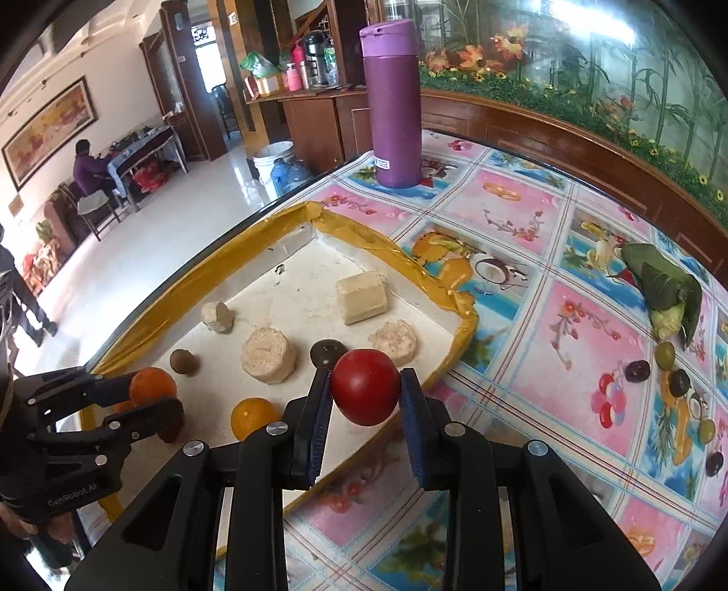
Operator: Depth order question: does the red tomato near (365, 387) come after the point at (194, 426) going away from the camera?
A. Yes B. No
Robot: B
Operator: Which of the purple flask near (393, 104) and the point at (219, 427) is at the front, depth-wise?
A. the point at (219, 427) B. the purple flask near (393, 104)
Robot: A
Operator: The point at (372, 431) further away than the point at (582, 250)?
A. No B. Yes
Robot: A
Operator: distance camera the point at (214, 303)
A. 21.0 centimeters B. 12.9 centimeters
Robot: A
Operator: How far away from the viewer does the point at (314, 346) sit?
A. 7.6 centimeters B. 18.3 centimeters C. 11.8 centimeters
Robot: B
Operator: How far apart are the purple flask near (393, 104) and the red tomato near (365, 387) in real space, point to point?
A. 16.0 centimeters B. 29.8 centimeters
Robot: B
